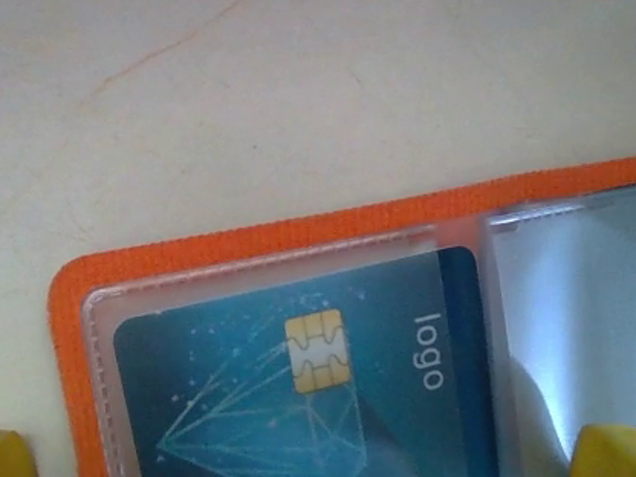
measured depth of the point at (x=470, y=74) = 3.9 inches
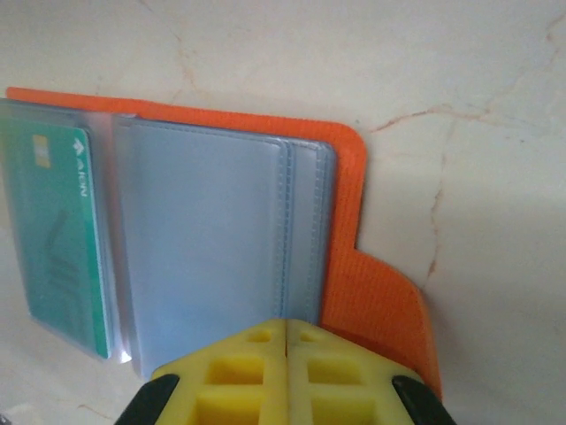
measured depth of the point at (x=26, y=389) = 8.5 inches
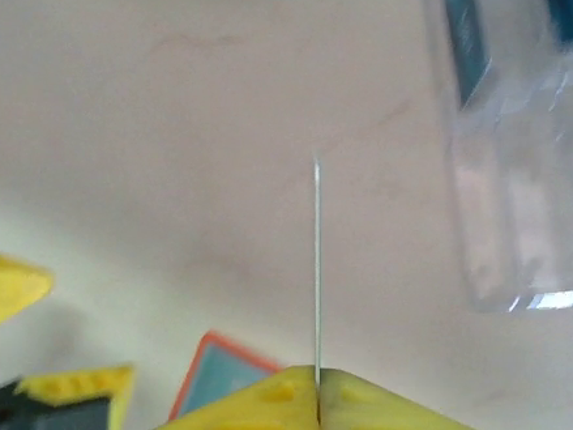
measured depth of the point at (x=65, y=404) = 8.7 inches
